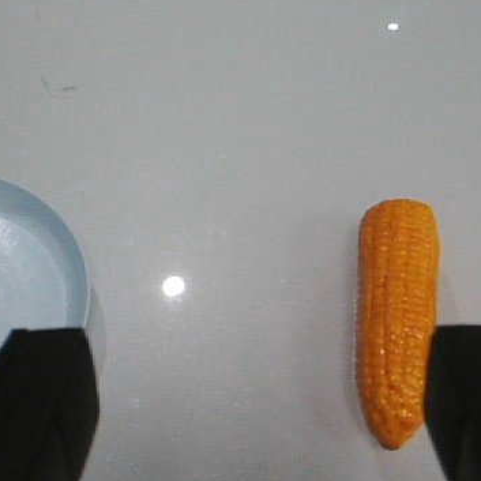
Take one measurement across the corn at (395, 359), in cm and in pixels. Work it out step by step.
Actual size ≈ 13.2 cm
Edge pixels: (393, 449), (400, 199)
Size in the image = sqrt((400 - 393)^2 + (449 - 199)^2) = 250 px
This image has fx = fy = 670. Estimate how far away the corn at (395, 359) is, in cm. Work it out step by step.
Distance = focal length * actual size / size in the image = 670 * 13.2 / 250 = 35.4 cm
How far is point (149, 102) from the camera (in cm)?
50.1
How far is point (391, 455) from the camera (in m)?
0.33
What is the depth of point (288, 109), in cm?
48.7
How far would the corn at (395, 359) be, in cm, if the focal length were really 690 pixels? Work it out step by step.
Distance = focal length * actual size / size in the image = 690 * 13.2 / 250 = 36.4 cm
